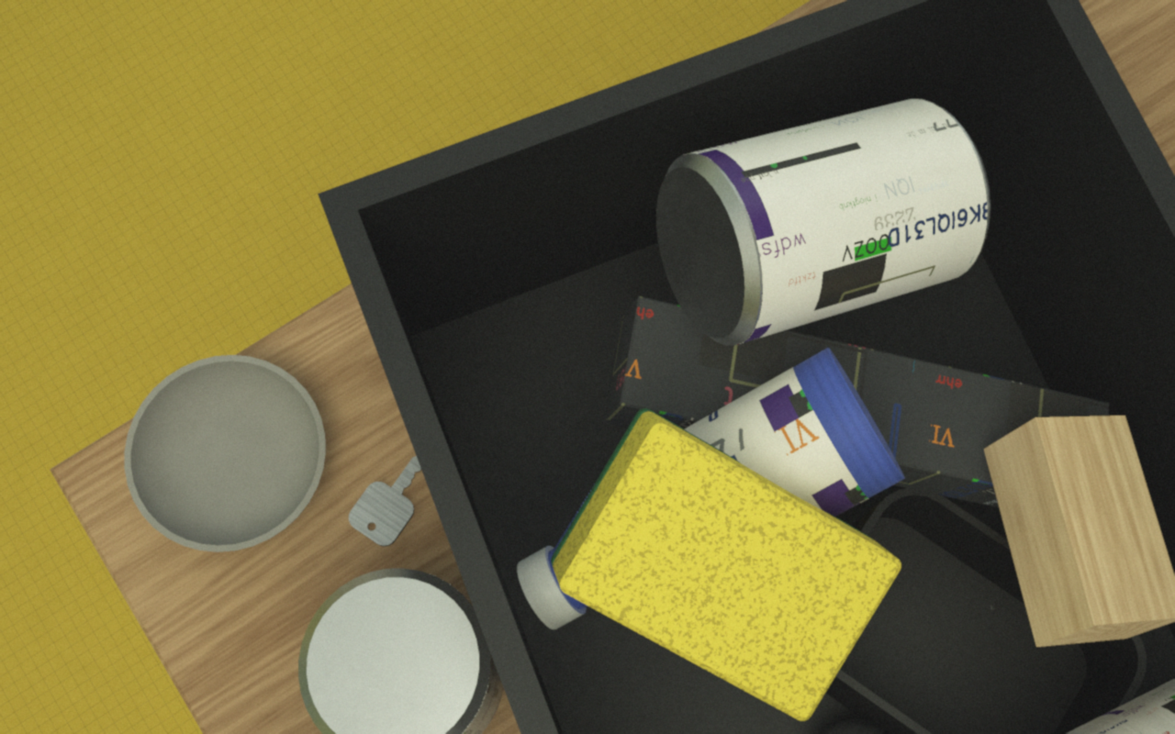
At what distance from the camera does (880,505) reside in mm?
595

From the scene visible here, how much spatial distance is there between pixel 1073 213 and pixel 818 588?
0.696ft

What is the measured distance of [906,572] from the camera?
2.128ft

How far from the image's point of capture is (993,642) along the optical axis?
2.101 feet

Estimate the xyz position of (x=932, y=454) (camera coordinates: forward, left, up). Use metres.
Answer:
(0.560, -0.138, -0.035)

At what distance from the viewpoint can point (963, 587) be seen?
2.122 ft

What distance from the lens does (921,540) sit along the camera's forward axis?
652 mm

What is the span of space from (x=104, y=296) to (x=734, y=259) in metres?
1.038

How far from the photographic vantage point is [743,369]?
0.553m

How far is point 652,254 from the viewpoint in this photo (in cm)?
69.2

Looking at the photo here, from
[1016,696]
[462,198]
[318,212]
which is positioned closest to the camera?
[462,198]

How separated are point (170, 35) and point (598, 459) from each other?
99.4 centimetres

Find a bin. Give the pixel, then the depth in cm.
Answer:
(968, 638), 64.1 cm

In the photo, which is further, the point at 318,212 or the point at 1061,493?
the point at 318,212

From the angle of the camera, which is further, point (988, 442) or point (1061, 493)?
point (988, 442)

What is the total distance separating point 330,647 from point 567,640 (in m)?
0.140

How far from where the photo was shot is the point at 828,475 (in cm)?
50.2

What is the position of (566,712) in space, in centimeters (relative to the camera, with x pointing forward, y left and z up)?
(63.4, 0.9, -15.7)

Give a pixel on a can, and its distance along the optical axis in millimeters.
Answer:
[821, 218], 502 millimeters
